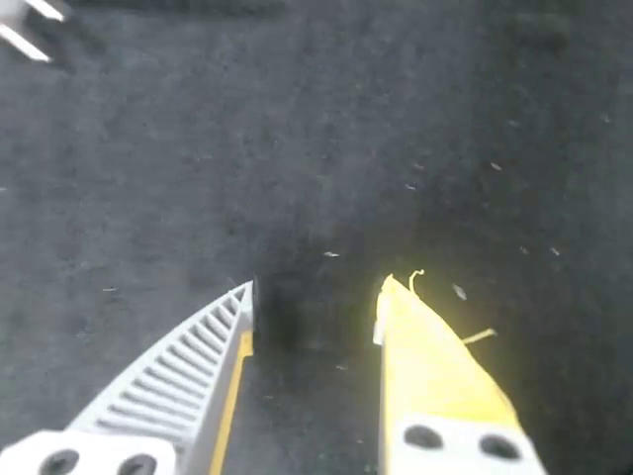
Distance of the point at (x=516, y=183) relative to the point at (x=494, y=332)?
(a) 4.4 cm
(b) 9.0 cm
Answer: a
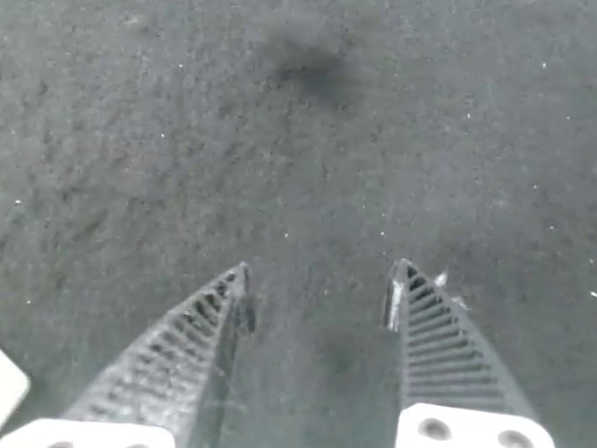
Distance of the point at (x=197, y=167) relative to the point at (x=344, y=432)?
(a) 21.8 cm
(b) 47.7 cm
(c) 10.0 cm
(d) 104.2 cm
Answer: c
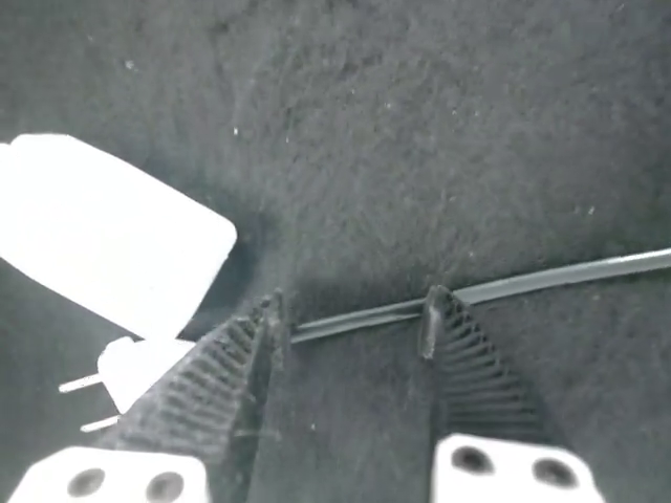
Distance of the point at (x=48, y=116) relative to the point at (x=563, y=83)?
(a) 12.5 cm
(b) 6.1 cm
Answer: a
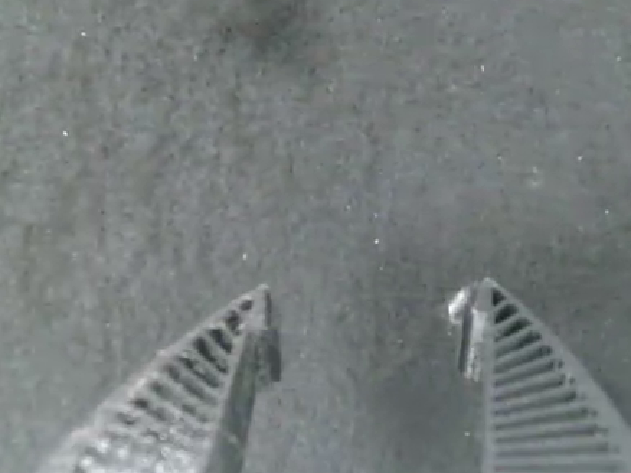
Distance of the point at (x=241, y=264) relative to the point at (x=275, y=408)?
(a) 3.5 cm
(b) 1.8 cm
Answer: a
